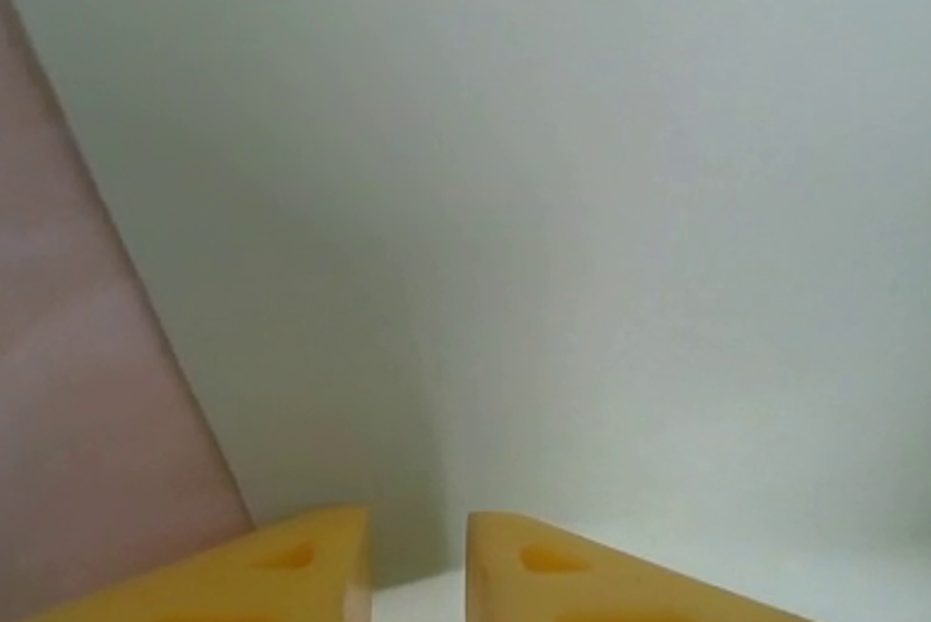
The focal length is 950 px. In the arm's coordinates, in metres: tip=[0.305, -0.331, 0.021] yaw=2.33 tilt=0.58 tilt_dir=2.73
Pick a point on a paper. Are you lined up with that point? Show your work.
Paper: at (550, 56)
Spot straight below the gripper: (397, 530)
Error right in the image ≈ 0.016 m
Error up in the image ≈ 0.048 m
Image right, in the arm's axes = (cos(yaw), sin(yaw)) = (cos(2.33), sin(2.33)) = (-0.688, 0.725)
Image up, in the arm's axes = (-sin(yaw), cos(yaw)) = (-0.725, -0.688)
Move = error right · image right + error up · image up = 0.016 · (-0.688, 0.725) + 0.048 · (-0.725, -0.688) = (-0.046, -0.021) m
New position = tip + move = (0.305, -0.331) + (-0.046, -0.021) = (0.259, -0.352) m
Distance to move = √((-0.046)² + (-0.021)²) = 0.051 m
Lined up (within 0.02 m)? 0.051 ≥ 0.02, so no
